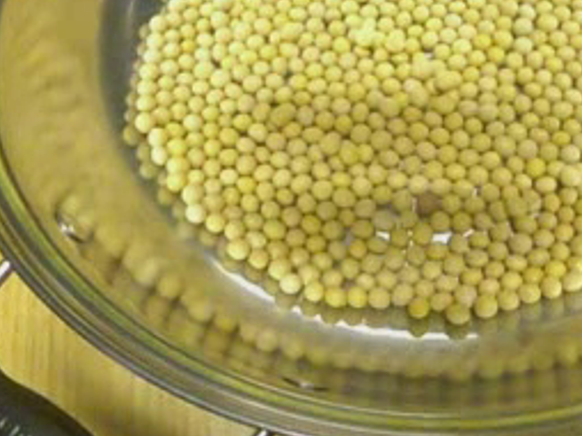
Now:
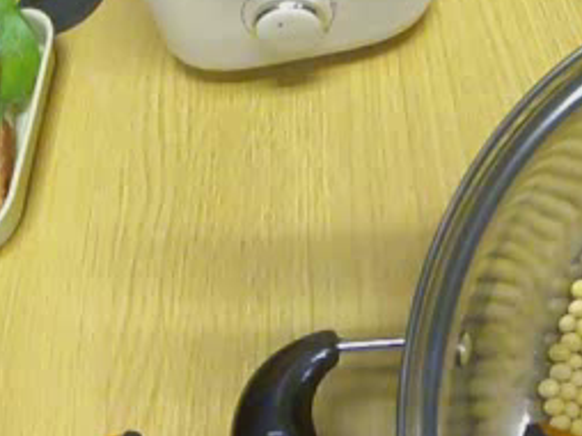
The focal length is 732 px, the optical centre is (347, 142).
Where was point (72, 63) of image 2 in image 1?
out of view
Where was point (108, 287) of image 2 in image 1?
out of view
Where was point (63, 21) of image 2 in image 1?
out of view
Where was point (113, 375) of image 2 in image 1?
out of view
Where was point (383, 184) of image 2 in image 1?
out of view
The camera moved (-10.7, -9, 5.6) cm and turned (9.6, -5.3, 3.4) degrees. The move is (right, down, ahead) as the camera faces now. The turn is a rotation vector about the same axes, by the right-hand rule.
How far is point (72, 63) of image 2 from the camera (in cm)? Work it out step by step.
Match in image 1: out of view, so can't triangulate
Depth by eye ≈ 32.8 cm
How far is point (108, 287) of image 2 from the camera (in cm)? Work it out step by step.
Match in image 1: out of view, so can't triangulate
Depth by eye ≈ 25.1 cm
